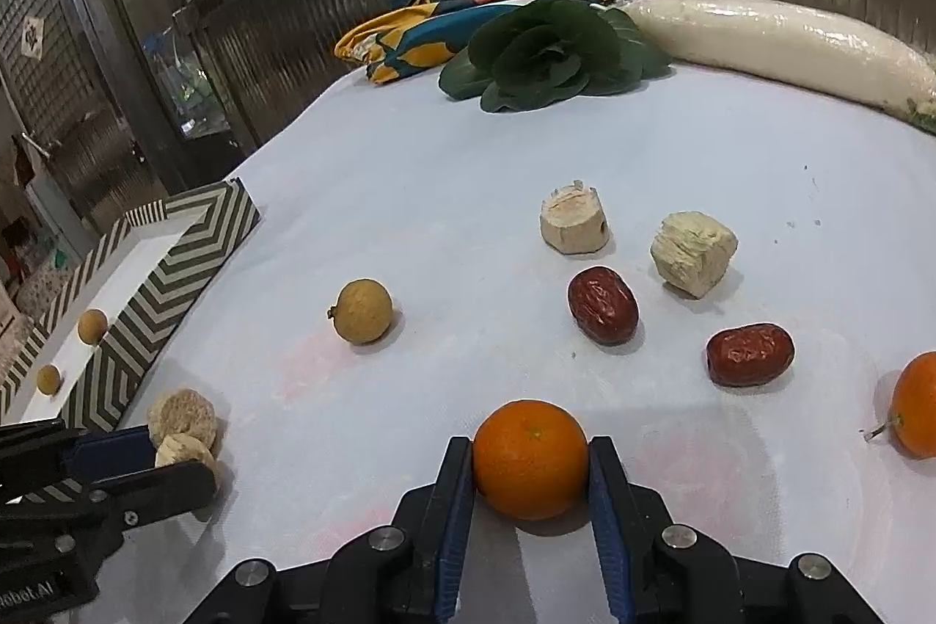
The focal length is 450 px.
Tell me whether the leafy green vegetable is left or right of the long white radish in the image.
left
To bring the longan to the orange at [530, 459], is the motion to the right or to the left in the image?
right
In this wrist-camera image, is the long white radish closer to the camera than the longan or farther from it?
farther
